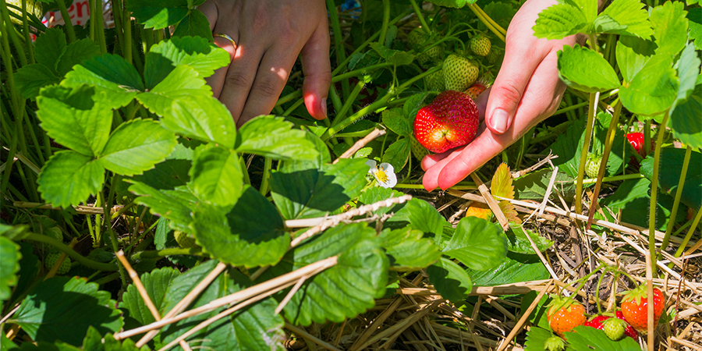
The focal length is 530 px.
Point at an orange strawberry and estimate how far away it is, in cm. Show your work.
Position in the image: (641, 308)
Edges: (633, 327), (654, 288)
Apparent span = sqrt((654 - 633)**2 + (327 - 288)**2) = 44 px
Physical span ~ 2.5 cm
Depth = focal length * physical span / apparent span = 530 * 2.5 / 44 = 30.1 cm
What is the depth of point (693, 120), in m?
0.251
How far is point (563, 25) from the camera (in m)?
0.285
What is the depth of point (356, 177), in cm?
23.7
